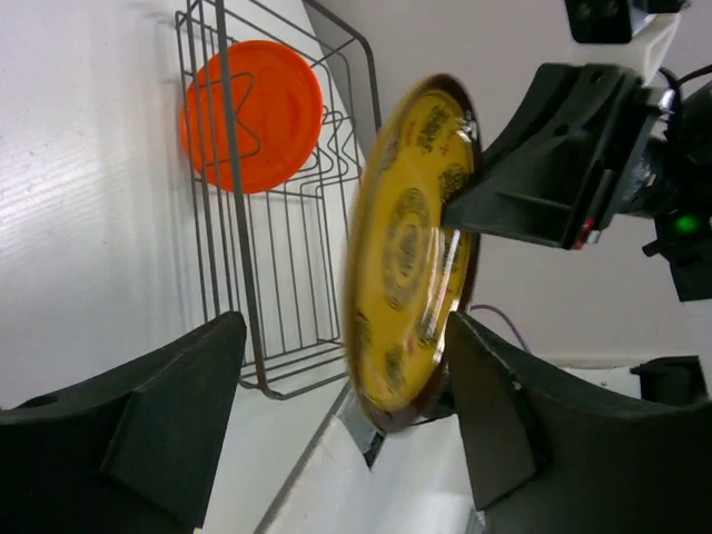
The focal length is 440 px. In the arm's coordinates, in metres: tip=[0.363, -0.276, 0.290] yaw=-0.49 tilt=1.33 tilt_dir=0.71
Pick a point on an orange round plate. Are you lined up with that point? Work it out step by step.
Orange round plate: at (250, 111)
Going straight down, the gripper lands at: (20, 352)
Error right in the image ≈ 0.125 m
Error up in the image ≈ 0.232 m
Image right, in the arm's axes = (cos(yaw), sin(yaw)) = (cos(-0.49), sin(-0.49)) = (0.882, -0.471)
Image up, in the arm's axes = (-sin(yaw), cos(yaw)) = (0.471, 0.882)
Move = error right · image right + error up · image up = 0.125 · (0.882, -0.471) + 0.232 · (0.471, 0.882) = (0.220, 0.146) m
Target = tip + move = (0.363, -0.276) + (0.220, 0.146) = (0.583, -0.130) m
Length of the move = √(0.220² + 0.146²) = 0.264 m
Lined up (within 0.02 m)? 0.264 ≥ 0.02, so no
